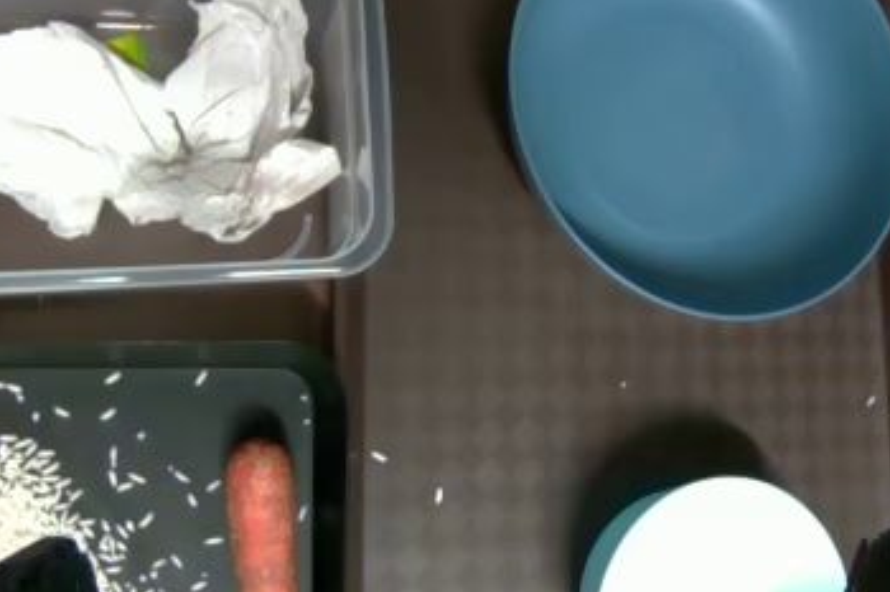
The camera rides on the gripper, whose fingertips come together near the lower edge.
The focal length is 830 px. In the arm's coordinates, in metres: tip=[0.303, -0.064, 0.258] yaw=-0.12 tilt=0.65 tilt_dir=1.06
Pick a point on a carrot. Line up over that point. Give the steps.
Carrot: at (255, 471)
Going straight down, the gripper lands at: (291, 452)
Gap right in the image ≈ -0.013 m
Gap up in the image ≈ -0.007 m
Image right, in the arm's axes = (cos(yaw), sin(yaw)) = (cos(-0.12), sin(-0.12)) = (0.993, -0.120)
Image up, in the arm's axes = (-sin(yaw), cos(yaw)) = (0.120, 0.993)
Move = gap right * image right + gap up * image up = -0.013 * (0.993, -0.120) + (-0.007) * (0.120, 0.993) = (-0.014, -0.005) m
New position = tip + move = (0.303, -0.064) + (-0.014, -0.005) = (0.289, -0.069) m
Distance to move = sqrt((-0.014)^2 + (-0.005)^2) = 0.015 m
Lined up to begin with (within 0.02 m)? 0.015 < 0.02, so yes
